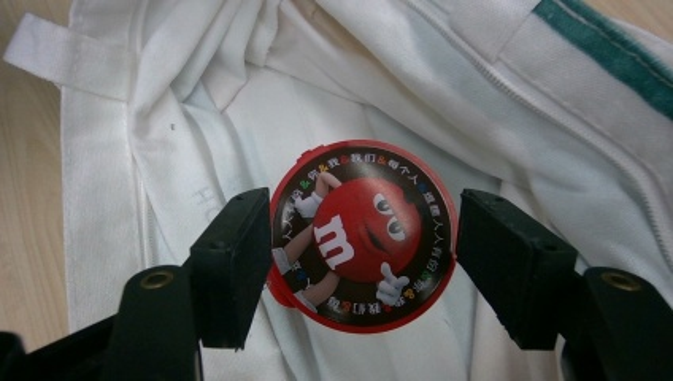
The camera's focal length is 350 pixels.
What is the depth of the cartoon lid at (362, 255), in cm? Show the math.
Actual size: about 6.2 cm
Edges: (359, 332), (367, 142)
Apparent size = sqrt((367 - 359)^2 + (332 - 142)^2) = 190 px
Depth = focal length * actual size / apparent size = 350 * 6.2 / 190 = 11.4 cm
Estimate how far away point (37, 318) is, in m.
0.174
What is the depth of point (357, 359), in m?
0.169
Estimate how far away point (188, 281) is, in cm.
6.4
